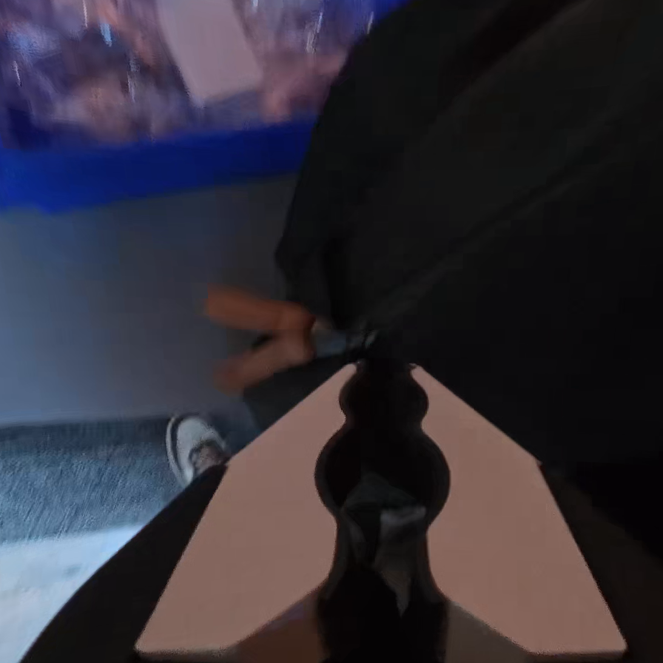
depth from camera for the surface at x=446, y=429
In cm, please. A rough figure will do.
10
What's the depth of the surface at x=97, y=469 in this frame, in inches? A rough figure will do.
38
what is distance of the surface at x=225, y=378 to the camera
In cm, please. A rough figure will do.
23
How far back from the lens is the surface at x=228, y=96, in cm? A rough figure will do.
36
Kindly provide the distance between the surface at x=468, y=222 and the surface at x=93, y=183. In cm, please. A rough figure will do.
24
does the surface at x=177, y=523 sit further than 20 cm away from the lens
no
